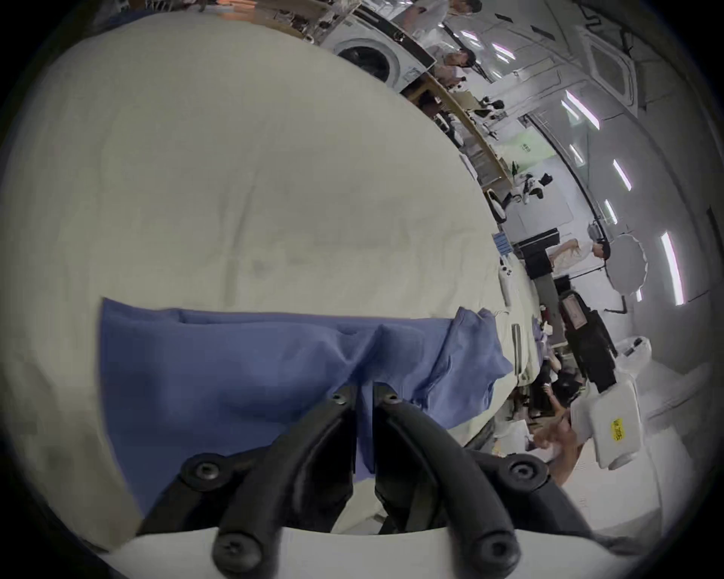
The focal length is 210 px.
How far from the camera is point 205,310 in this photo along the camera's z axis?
0.11 meters

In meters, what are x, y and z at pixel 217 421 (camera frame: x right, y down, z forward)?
(-0.082, 0.075, 0.089)

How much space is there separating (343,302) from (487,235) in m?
0.64

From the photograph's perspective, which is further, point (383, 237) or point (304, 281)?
point (383, 237)

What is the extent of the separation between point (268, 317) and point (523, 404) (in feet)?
8.46

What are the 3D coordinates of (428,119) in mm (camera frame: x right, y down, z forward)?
(305, -785, 754)

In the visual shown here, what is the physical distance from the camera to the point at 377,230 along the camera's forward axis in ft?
0.76

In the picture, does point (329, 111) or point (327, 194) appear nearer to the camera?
point (327, 194)

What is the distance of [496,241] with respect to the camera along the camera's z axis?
0.73 meters

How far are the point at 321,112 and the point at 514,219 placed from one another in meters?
4.75

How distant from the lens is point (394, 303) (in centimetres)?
21.7

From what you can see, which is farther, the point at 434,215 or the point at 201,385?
the point at 434,215

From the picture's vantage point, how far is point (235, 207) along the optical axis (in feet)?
0.44

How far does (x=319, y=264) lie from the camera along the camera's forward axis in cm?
17.0

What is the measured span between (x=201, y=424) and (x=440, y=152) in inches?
31.64

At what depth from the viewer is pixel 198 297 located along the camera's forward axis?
105mm

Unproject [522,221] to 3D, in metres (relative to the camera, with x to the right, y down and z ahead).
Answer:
(3.268, -1.414, 3.445)

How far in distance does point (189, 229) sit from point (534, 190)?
4.43m

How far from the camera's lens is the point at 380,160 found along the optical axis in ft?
0.96

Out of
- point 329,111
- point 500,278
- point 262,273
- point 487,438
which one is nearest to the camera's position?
point 262,273

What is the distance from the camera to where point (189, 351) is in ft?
0.29

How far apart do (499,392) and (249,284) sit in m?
0.52

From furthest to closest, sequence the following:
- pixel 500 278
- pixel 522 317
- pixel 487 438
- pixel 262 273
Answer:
pixel 522 317 > pixel 500 278 > pixel 487 438 > pixel 262 273
